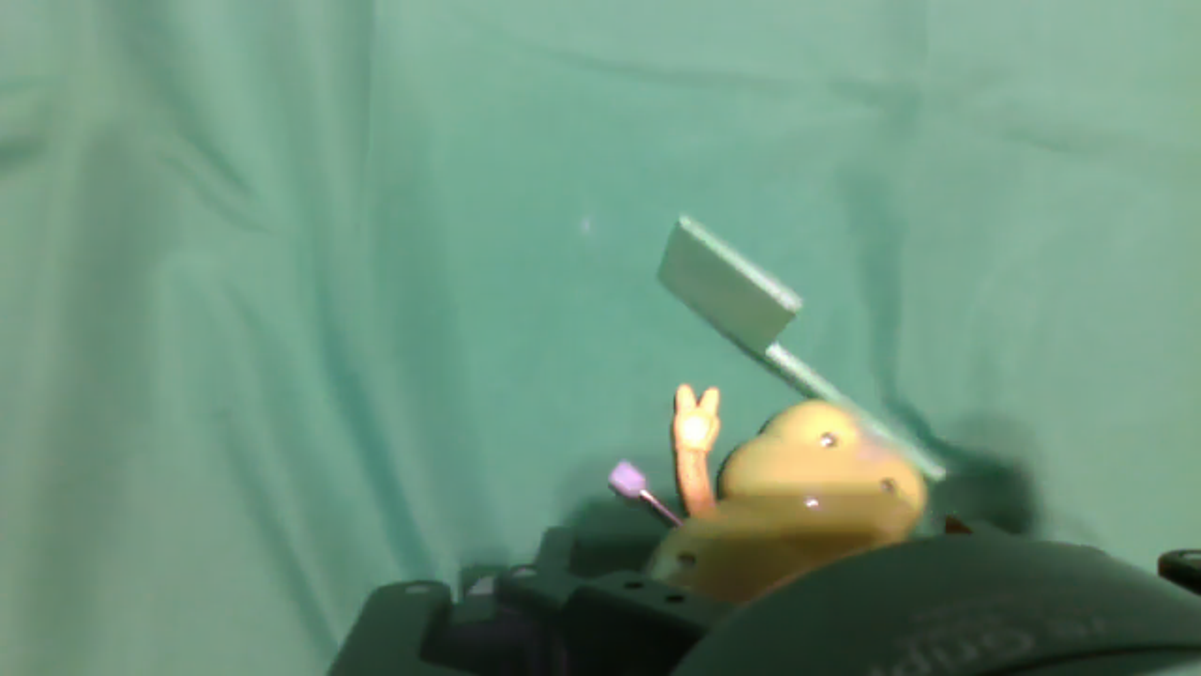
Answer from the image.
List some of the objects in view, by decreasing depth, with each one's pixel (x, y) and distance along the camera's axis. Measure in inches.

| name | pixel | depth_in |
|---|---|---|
| purple toy stick | [625, 479] | 9.8 |
| silver toy cleaver | [749, 307] | 9.8 |

